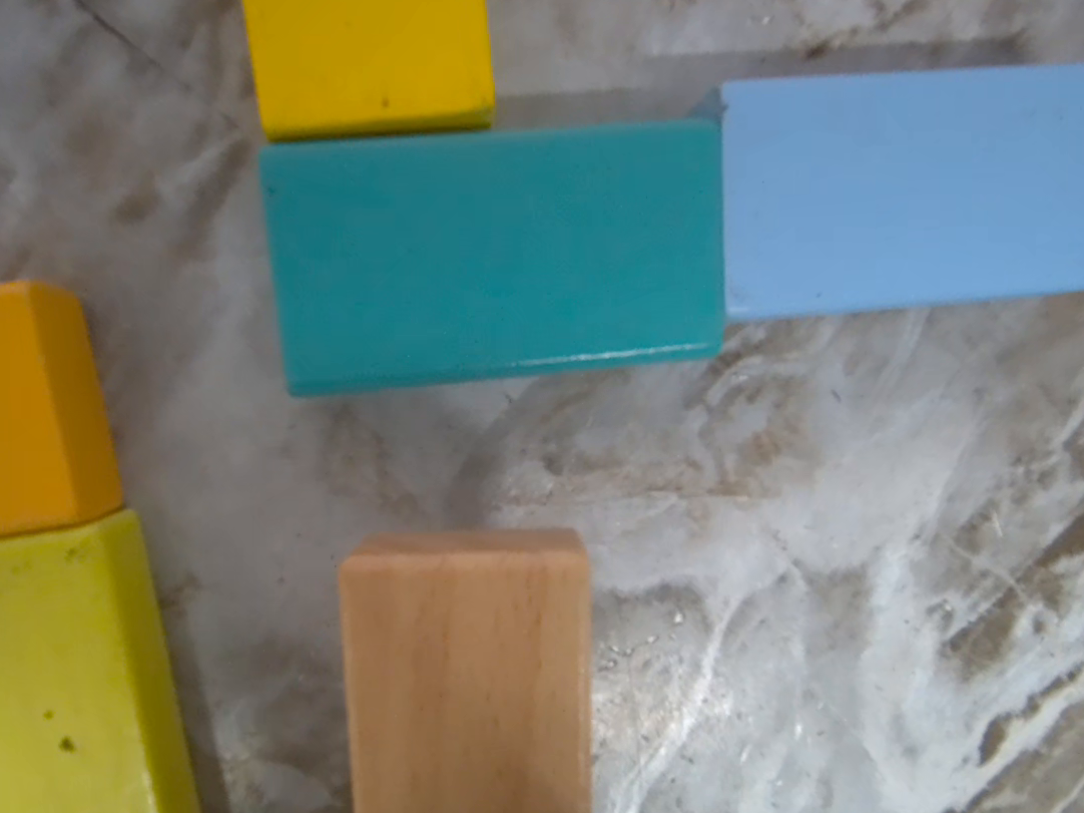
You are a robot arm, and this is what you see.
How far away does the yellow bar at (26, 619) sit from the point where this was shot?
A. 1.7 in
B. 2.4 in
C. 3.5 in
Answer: C.
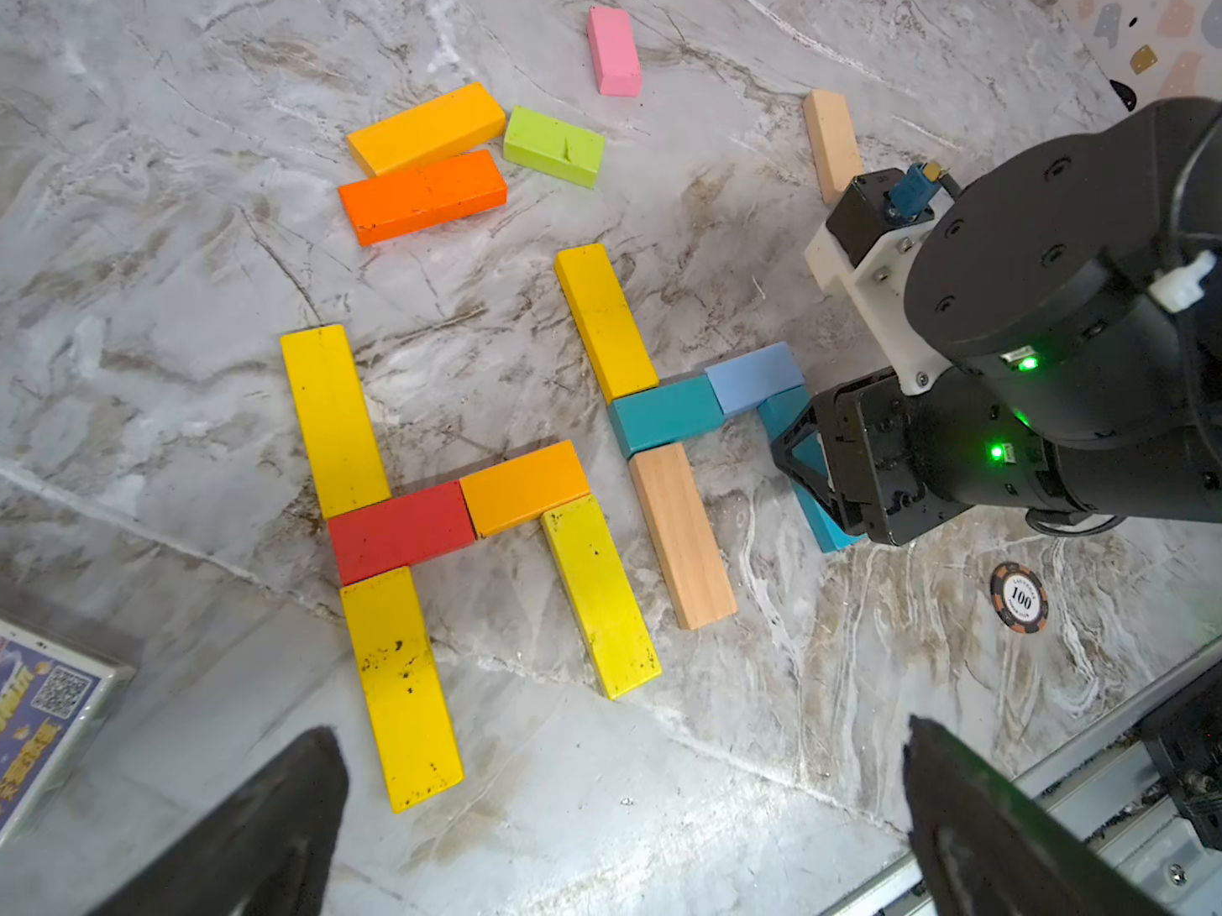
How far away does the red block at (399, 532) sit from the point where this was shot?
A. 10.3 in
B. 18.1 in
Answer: A.
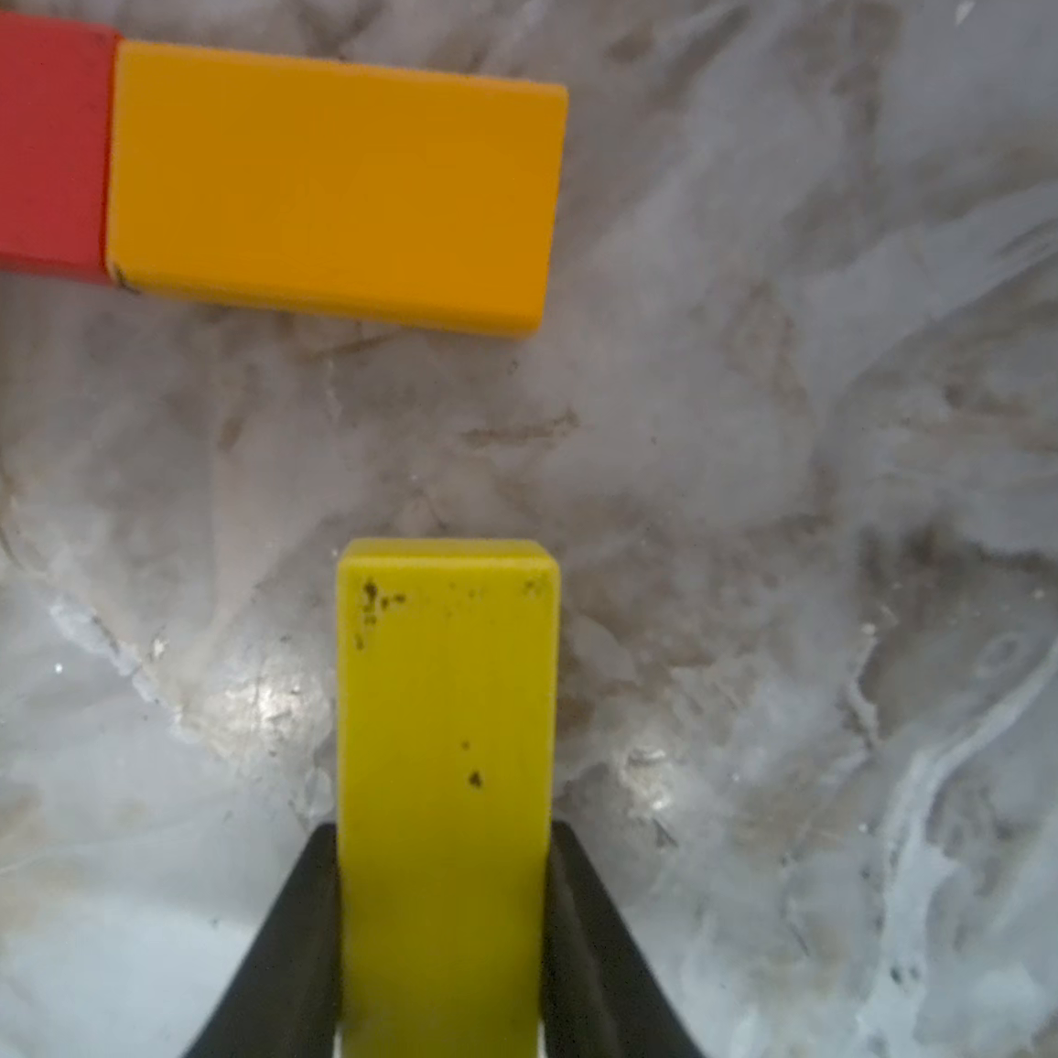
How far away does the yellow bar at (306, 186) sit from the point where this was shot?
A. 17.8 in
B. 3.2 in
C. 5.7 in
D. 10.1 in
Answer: B.
